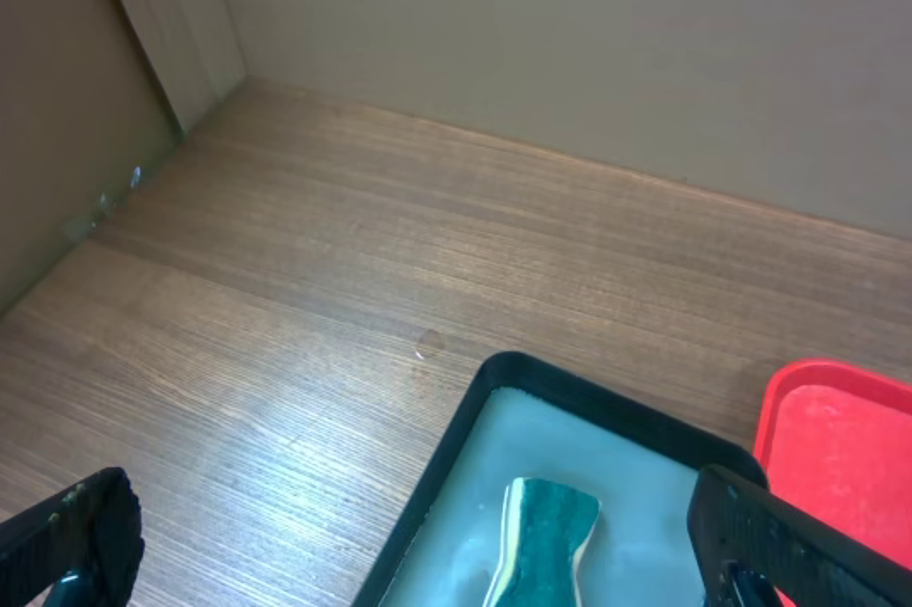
Prompt: State whether the tray at (860, 433) appears left or right of the gripper. Reply in plain English.
Response: Easy: right.

Prompt: How much approach distance remains between the fingertips and the tray at (860, 433)? A rough figure will do. Reply in plain English.
Response: That'd be 0.23 metres.

